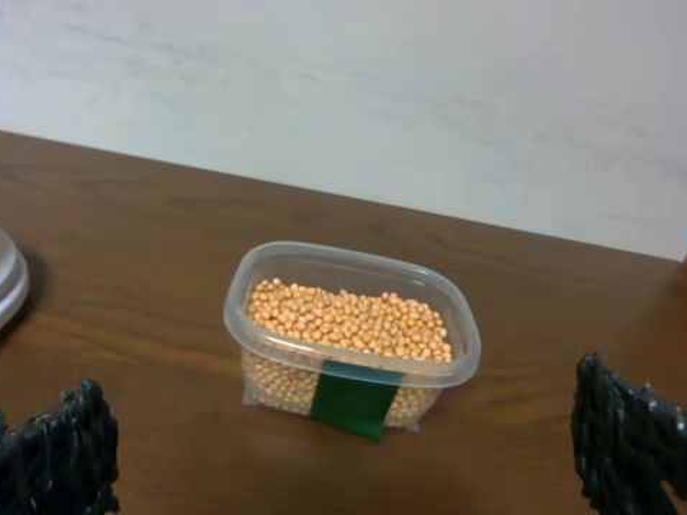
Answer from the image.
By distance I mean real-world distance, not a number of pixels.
est. distance point x=153, y=412 to point x=521, y=315: 0.348 metres
nearer of point x=576, y=339 and point x=646, y=302: Point x=576, y=339
point x=521, y=315 camera range: 0.466 metres
depth at point x=153, y=412: 0.280 metres
larger camera distance point x=567, y=50 or point x=430, y=382: Point x=567, y=50
point x=430, y=382 / point x=576, y=339 distance: 0.258 metres
sensor-to-point x=570, y=45 distance: 0.544 metres
dist point x=567, y=50 to point x=646, y=302: 0.308 metres
